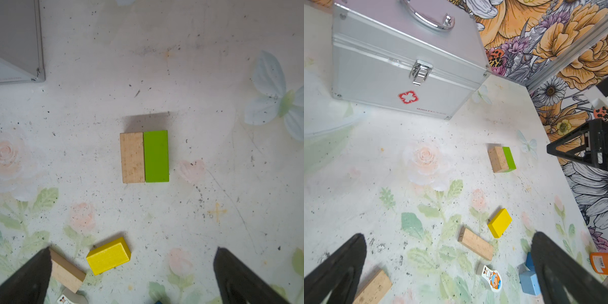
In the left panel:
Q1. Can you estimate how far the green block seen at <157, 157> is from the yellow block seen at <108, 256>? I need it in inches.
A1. 6.1 in

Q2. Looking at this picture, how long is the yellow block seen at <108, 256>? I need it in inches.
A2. 2.5 in

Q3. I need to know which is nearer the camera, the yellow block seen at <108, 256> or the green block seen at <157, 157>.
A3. the green block

